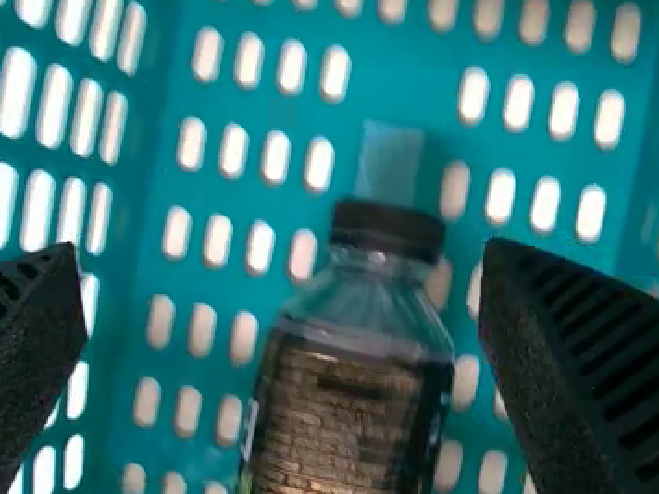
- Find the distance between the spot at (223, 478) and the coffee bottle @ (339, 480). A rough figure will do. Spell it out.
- Ten centimetres
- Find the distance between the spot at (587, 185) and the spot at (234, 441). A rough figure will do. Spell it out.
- Eighteen centimetres
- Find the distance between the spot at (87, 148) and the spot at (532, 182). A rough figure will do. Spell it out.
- Seventeen centimetres
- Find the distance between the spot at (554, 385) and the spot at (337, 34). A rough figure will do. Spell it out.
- Twenty-two centimetres
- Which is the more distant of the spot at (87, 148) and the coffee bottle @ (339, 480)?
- The spot at (87, 148)
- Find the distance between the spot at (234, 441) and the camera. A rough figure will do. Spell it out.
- Thirty centimetres
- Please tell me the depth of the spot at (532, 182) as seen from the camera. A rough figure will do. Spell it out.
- Twenty-nine centimetres
